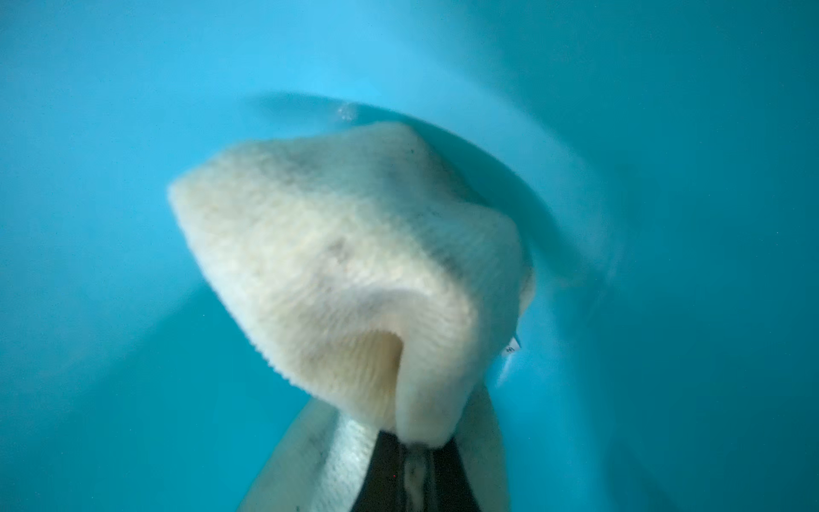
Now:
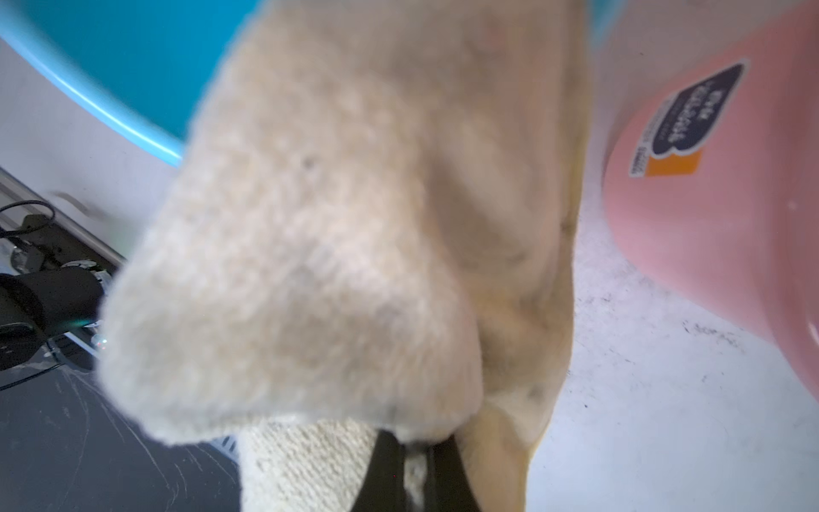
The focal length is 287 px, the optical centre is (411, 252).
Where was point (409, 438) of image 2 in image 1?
moved
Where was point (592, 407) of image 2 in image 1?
out of view
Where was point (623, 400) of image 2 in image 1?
out of view
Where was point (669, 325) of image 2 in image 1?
out of view
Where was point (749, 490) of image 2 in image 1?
out of view
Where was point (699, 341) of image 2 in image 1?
out of view
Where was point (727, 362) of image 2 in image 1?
out of view
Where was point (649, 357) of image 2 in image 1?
out of view
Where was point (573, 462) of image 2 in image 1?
out of view
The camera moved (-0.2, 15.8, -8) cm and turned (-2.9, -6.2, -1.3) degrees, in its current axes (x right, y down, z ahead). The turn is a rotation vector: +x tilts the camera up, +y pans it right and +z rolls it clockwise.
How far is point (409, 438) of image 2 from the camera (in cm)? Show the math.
Match in image 1: it moved, so can't triangulate
Depth ~ 7.1 cm
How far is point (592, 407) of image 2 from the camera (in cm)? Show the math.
Match in image 1: out of view, so can't triangulate
Depth ~ 29.7 cm
